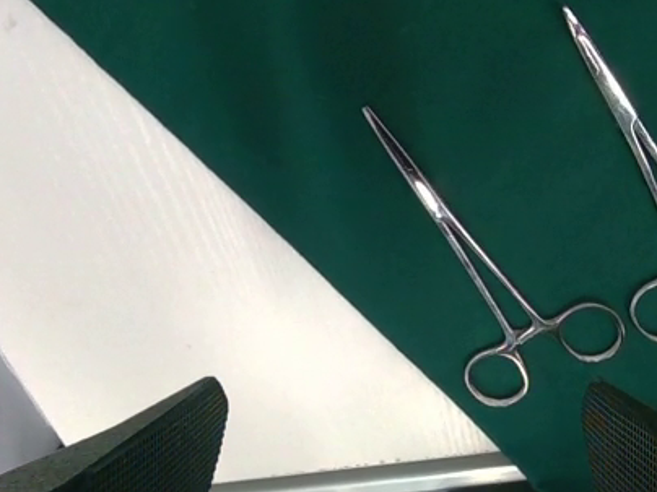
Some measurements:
Query: Looking at this photo, what's the depth of the forceps at (488, 263)?
Result: 21.8 centimetres.
Query: Looking at this photo, what's the depth of the spot at (298, 44)?
Result: 19.7 centimetres.
Query: Looking at this photo, what's the depth of the spot at (635, 69)?
Result: 18.2 centimetres.
Query: Looking at this photo, what's the depth of the spot at (38, 403)?
Result: 29.0 centimetres.
Query: Looking at this photo, what's the depth of the spot at (635, 416)?
Result: 10.8 centimetres.
Query: Looking at this photo, what's the depth of the spot at (363, 452)?
Result: 27.2 centimetres.
